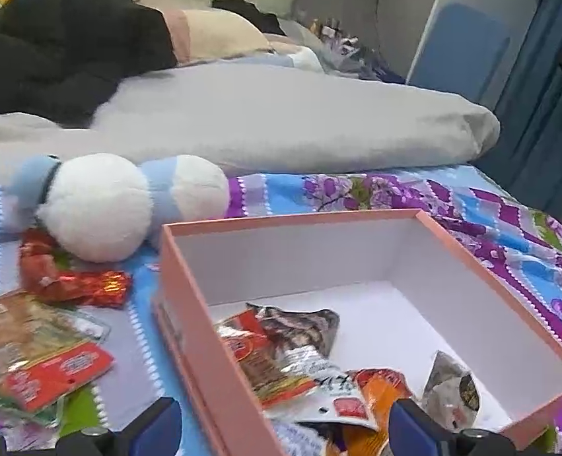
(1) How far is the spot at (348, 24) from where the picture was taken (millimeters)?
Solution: Its depth is about 2270 mm.
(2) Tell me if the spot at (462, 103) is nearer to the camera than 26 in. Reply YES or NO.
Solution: NO
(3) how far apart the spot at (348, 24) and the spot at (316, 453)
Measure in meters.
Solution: Just about 2.250 m.
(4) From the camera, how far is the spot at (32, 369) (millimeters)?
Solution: The spot at (32, 369) sits about 404 mm away.
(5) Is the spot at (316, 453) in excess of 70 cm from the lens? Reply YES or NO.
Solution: NO
